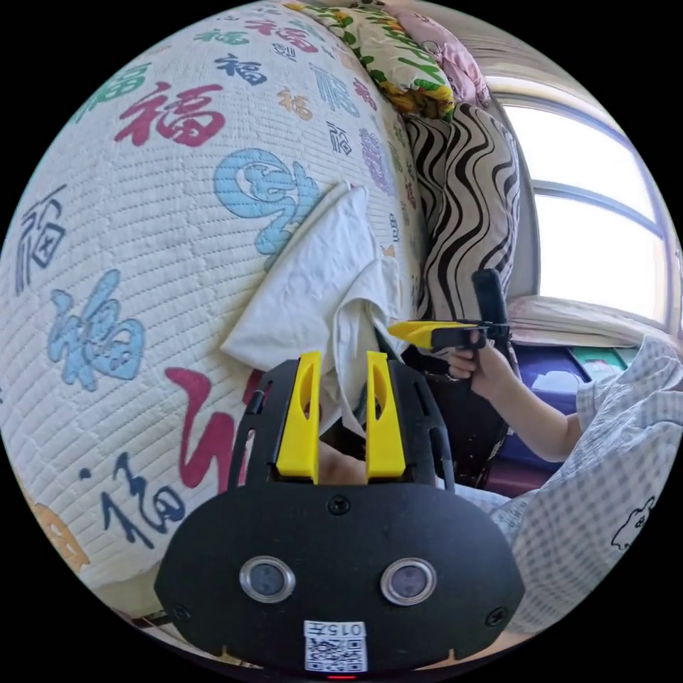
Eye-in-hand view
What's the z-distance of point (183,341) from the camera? 14.5cm.
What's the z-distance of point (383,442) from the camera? 6.9cm.
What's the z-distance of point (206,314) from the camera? 16.0cm.
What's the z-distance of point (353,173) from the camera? 28.2cm.
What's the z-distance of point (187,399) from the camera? 15.2cm.
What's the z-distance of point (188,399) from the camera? 15.3cm.
